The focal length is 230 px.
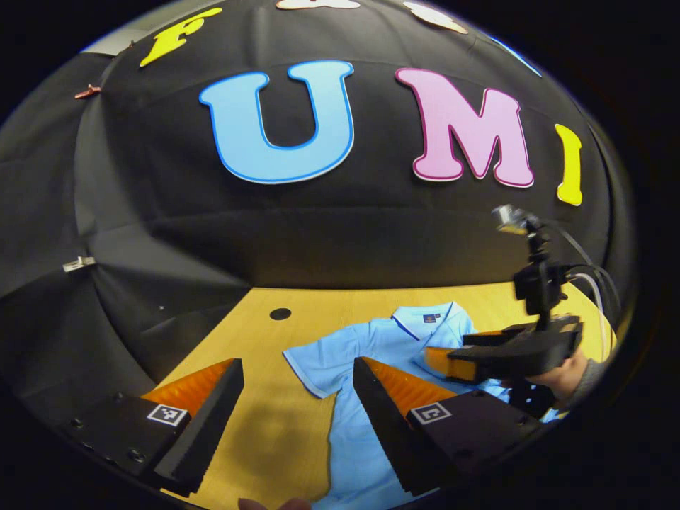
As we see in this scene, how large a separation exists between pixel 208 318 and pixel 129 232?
0.393m

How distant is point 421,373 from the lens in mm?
316

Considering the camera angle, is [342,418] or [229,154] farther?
[229,154]

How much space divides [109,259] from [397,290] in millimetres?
824

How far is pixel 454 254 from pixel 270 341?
501 millimetres

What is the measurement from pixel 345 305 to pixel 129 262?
2.028ft

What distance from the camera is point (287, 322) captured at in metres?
0.493

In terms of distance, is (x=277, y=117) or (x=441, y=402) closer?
(x=441, y=402)

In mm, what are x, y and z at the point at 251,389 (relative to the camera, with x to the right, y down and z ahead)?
(-135, 254, 292)

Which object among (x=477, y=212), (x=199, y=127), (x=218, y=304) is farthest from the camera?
(x=218, y=304)

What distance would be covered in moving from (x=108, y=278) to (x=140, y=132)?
1.560 ft

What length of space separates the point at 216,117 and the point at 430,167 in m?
0.478

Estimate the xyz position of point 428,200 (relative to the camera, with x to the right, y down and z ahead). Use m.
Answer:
(0.204, -0.138, 0.475)

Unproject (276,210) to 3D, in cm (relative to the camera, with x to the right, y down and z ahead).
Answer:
(-13.9, -11.5, 48.2)

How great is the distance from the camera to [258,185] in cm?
44.3

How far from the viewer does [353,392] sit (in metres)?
0.295

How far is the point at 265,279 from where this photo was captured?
0.611m

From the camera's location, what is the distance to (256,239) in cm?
52.7

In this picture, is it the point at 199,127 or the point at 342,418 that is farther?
the point at 199,127

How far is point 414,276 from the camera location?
1.927ft

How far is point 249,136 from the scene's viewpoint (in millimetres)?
386

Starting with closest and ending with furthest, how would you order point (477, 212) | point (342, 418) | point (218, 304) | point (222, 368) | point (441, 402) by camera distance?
point (441, 402) → point (222, 368) → point (342, 418) → point (477, 212) → point (218, 304)

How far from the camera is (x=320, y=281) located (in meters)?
0.605
